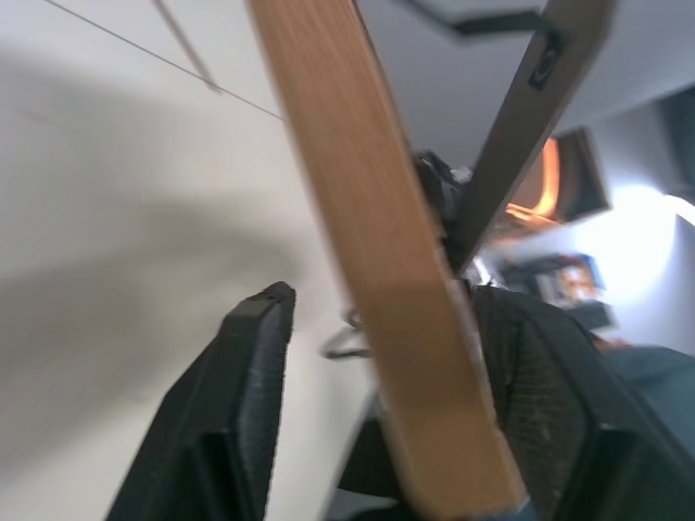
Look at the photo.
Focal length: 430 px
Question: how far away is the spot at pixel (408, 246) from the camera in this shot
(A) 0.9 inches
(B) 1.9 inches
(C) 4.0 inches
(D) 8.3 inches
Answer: C

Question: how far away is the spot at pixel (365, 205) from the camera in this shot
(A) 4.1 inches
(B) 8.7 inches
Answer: A

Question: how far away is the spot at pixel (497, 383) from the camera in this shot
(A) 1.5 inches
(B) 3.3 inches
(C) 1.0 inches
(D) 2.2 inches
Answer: B

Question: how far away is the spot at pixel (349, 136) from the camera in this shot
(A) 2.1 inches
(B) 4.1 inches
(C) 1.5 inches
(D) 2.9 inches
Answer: B

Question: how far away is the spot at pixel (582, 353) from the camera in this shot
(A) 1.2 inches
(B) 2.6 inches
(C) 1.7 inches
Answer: B

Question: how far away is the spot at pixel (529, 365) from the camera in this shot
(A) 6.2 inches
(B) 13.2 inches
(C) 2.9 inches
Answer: C

